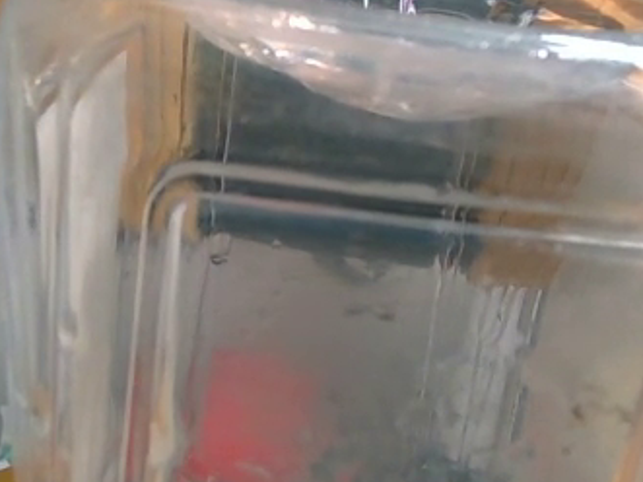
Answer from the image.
Operator: From this vantage point, how far off is the surface at [461, 465] (centimetres)?
Robot: around 5.8 cm
Operator: I'd like the distance from the camera to the surface at [368, 140]. Measure in centimetres.
Robot: around 5.1 cm
Operator: How far into the scene is the surface at [214, 152], counting from the camera (centimetres)?
Robot: around 5.2 cm
